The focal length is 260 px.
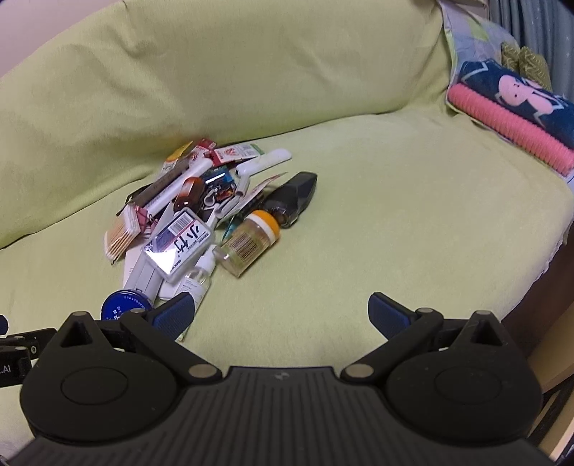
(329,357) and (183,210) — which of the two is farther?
(183,210)

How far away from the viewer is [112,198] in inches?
22.12

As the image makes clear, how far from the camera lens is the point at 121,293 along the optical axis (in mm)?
263

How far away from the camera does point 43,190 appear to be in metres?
0.498

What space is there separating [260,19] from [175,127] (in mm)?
328

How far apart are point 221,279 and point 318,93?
54.6 centimetres

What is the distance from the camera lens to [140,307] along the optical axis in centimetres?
26.5

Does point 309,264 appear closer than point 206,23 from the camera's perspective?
Yes

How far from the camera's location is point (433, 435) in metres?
0.038

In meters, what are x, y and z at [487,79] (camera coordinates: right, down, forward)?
(0.649, -0.521, 0.563)

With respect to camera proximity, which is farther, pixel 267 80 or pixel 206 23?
pixel 267 80

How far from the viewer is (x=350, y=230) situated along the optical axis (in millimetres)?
361

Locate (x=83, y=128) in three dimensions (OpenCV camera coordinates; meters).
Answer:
(-0.459, -0.276, 0.486)

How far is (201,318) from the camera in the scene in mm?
294

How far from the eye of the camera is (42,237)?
49.9 cm

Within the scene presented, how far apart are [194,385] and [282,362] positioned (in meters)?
0.203

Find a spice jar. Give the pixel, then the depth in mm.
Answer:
(251, 244), 318 mm

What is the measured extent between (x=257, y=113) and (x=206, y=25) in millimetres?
259
